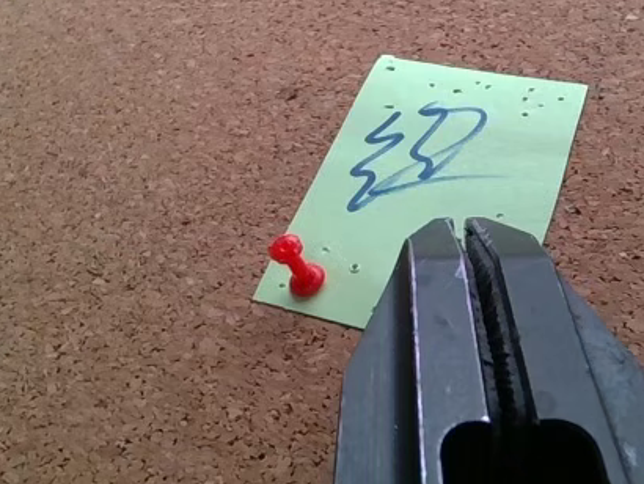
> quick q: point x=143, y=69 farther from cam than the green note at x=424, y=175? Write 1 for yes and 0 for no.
1
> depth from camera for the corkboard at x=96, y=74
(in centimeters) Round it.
19 centimetres
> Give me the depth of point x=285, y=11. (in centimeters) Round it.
19 centimetres
